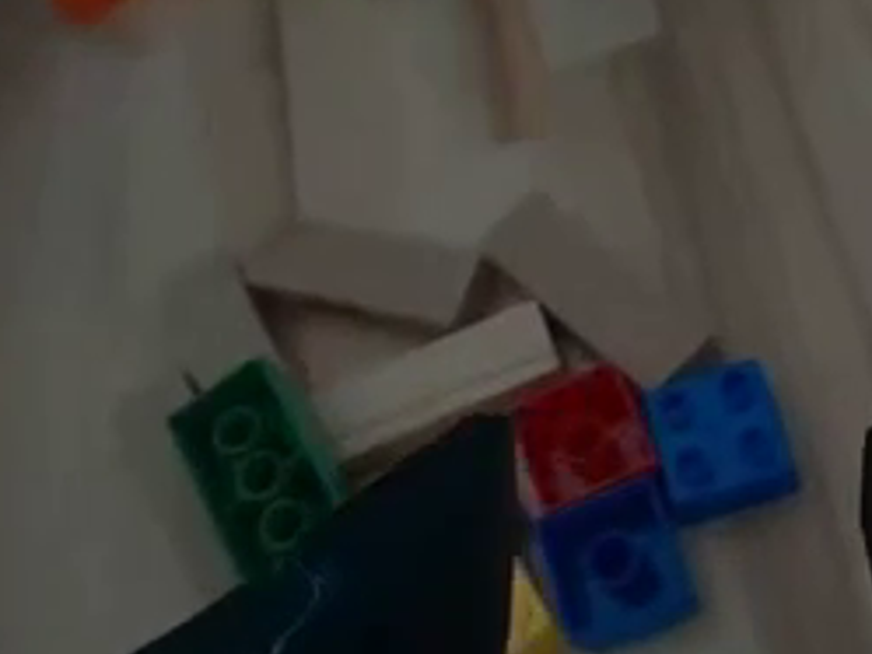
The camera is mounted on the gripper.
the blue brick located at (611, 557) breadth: 3.3 cm.
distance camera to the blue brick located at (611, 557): 27.8 cm.
